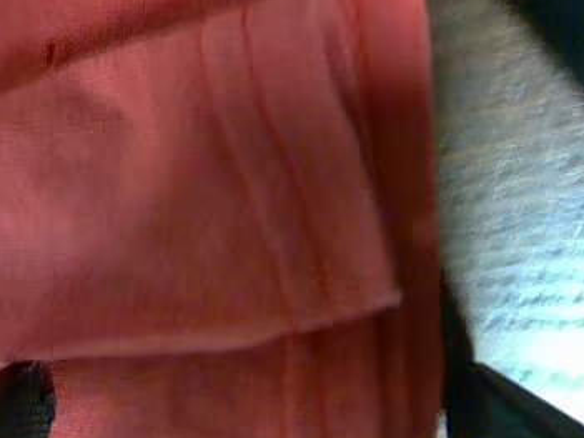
Query: the move, not forward, that aims the claw at the cloth at pixel (77, 167)? Answer in cm. A rough figure will do. Spell it out.
Result: three centimetres to the left, four centimetres up
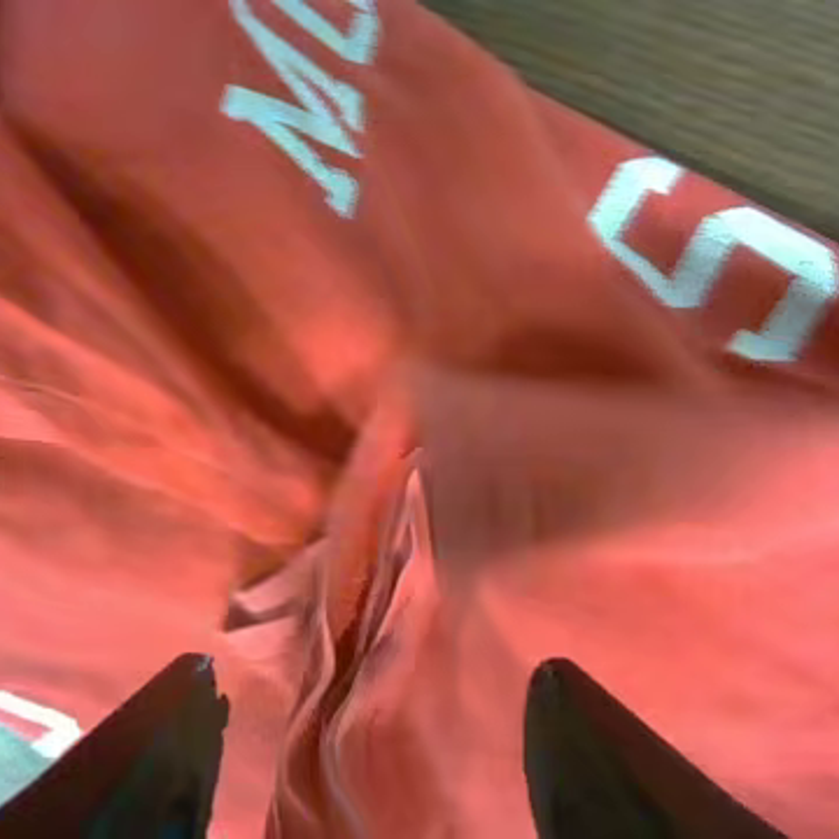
Query: the move, not forward, that aims the claw at the cloth at pixel (194, 336)? Answer in cm. A rough figure will do. Spell it out.
Result: four centimetres to the left, one centimetre up
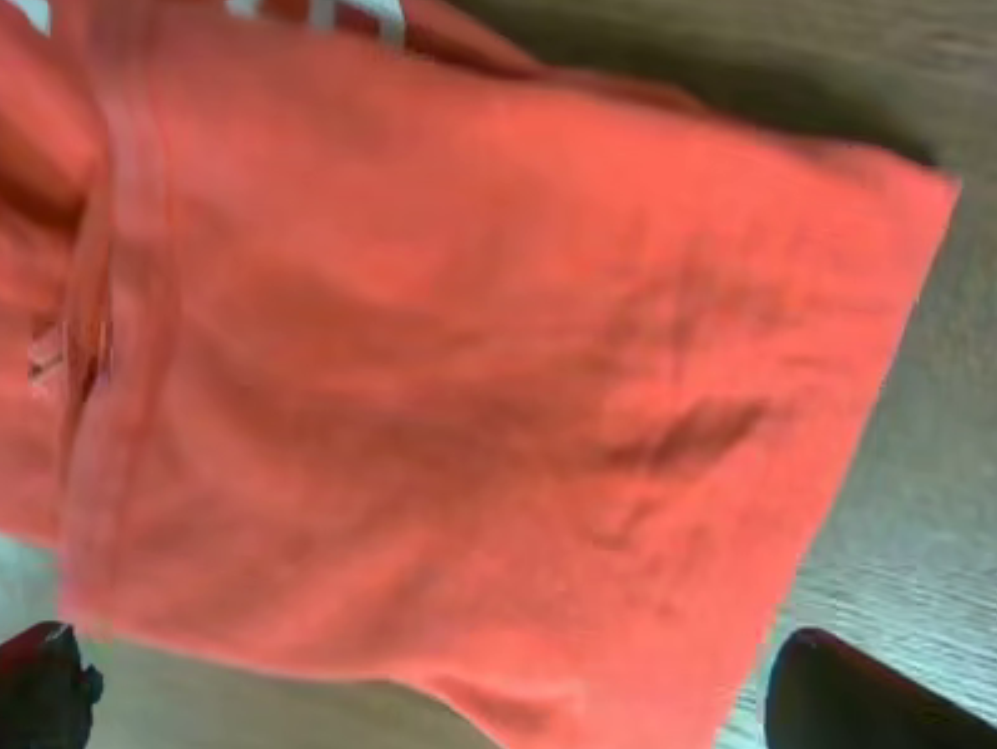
Query: the move, not forward, that aims the claw at the cloth at pixel (159, 260)? Answer in cm. A rough figure will do. Spell it out.
Result: seven centimetres to the left, one centimetre up
